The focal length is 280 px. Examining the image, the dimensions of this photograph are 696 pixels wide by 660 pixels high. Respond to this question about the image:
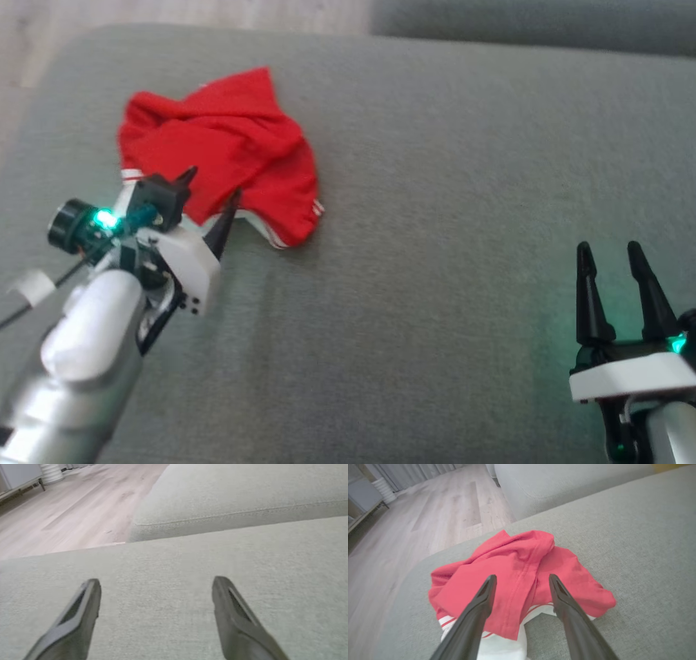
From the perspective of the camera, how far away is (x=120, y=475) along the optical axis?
272.2 cm

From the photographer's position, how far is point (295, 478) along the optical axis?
0.538 m

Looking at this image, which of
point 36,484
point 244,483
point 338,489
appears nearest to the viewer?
point 338,489

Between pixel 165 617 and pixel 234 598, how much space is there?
14.1cm

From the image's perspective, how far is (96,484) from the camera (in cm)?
259.1

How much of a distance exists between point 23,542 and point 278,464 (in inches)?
60.49

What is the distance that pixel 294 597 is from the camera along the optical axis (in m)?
0.225

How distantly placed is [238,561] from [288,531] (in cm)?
9.2

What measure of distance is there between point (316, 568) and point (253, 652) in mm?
204

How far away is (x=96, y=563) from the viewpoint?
356 millimetres

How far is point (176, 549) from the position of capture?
346 millimetres

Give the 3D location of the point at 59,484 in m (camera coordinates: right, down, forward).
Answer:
(-1.288, -0.882, 3.024)

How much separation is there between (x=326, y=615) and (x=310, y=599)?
0.063 ft

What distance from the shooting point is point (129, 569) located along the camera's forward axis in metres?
0.322

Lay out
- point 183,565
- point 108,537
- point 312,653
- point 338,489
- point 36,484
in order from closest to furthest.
point 312,653 < point 183,565 < point 338,489 < point 108,537 < point 36,484

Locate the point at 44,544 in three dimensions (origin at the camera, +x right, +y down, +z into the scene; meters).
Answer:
(-0.734, -0.099, 1.513)

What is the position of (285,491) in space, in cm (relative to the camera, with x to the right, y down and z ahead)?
(20.2, -12.8, 51.8)

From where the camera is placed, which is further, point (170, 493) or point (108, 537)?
point (108, 537)

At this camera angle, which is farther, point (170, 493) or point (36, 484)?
point (36, 484)

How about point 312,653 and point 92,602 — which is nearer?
point 92,602

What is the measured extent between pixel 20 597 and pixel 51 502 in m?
2.290

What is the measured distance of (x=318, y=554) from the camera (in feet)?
0.889

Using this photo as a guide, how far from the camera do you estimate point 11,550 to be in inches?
60.77
